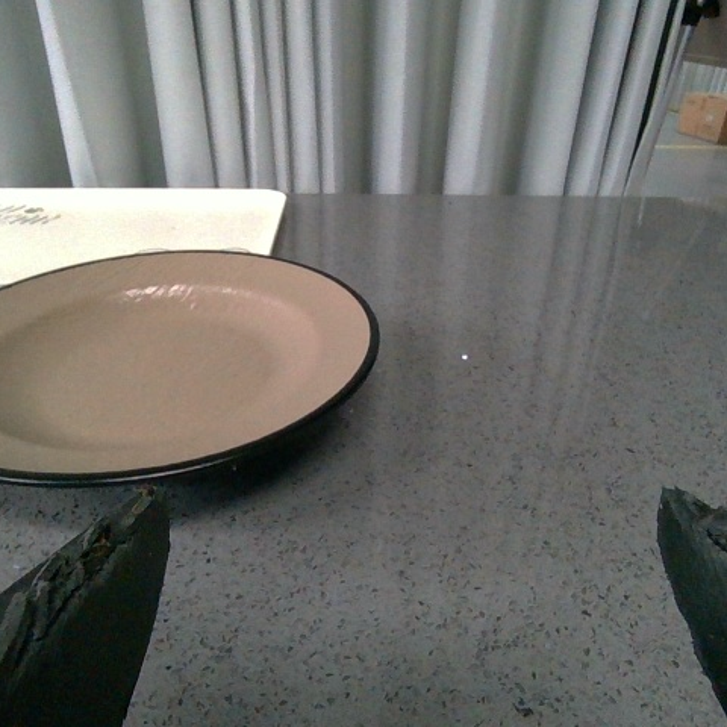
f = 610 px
How far are the fingers' ends from the plate at (x=155, y=364)? Answer in millimeters. Leave out the unit.

253

